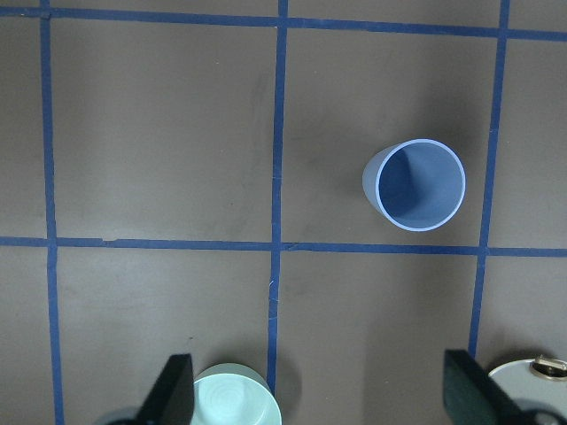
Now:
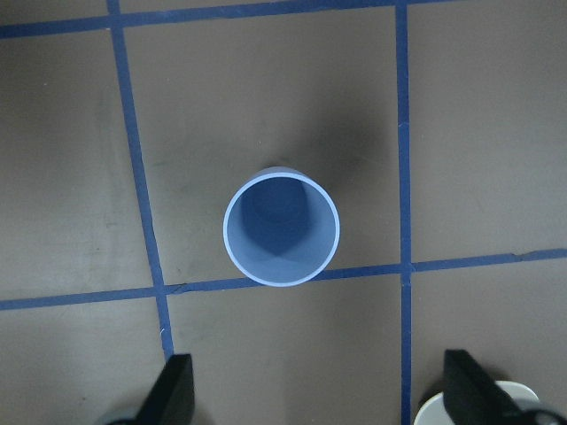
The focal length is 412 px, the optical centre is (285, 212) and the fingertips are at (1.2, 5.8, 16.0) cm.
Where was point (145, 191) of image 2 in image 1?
[280, 160]
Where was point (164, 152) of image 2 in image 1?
[301, 130]
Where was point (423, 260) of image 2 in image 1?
[498, 246]
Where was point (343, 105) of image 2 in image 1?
[448, 109]
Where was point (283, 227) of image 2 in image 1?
[387, 203]
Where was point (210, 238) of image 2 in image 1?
[325, 206]
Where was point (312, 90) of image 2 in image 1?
[426, 94]
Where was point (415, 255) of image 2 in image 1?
[491, 241]
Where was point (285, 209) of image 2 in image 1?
[392, 187]
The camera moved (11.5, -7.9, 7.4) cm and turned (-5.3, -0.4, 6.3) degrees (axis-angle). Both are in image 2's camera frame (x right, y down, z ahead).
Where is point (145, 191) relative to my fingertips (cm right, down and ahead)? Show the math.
In image 1: (280, 160)
Lens distortion: small
Without the rotation = (280, 160) rotated by (5.3, 0.4, -6.3) degrees = (275, 122)
Shift in x = 275 - 145 = 130 px
Pixels from centre = 275 - 285 = -10 px
Depth = (focal length * move right - pixels from centre * move ahead) / shift = (412 * 11.5 - (-10) * 7.4) / 130 = (4738 - (-74)) / 130 = 4812 / 130 = 37.0 cm
Right of the camera = (x - centre x) * depth / focal length = (145 - 285) * 37.0 / 412 = -12.6 cm
Down from the camera = (y - centre y) * depth / focal length = (191 - 212) * 37.0 / 412 = -1.9 cm
From the fingertips = (right, down, depth) - fingertips = (-12.6, -1.9, 37.0) - (1.2, 5.8, 16.0) = (-13.8, -7.7, 21.0) cm
Between the fingers? no
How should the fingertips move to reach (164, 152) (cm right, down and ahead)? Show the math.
In image 1: (301, 130)
Lens distortion: small
Without the rotation = (301, 130) rotated by (5.3, 0.4, -6.3) degrees = (293, 88)
Shift in x = 293 - 164 = 129 px
Pixels from centre = 293 - 285 = 8 px
Depth = (focal length * move right - pixels from centre * move ahead) / shift = (412 * 11.5 - 8 * 7.4) / 129 = (4738 - 59.2) / 129 = 4678.8 / 129 = 36.3 cm
Right of the camera = (x - centre x) * depth / focal length = (164 - 285) * 36.3 / 412 = -10.7 cm
Down from the camera = (y - centre y) * depth / focal length = (152 - 212) * 36.3 / 412 = -5.3 cm
From the fingertips = (right, down, depth) - fingertips = (-10.7, -5.3, 36.3) - (1.2, 5.8, 16.0) = (-11.9, -11.1, 20.3) cm
Between the fingers? no
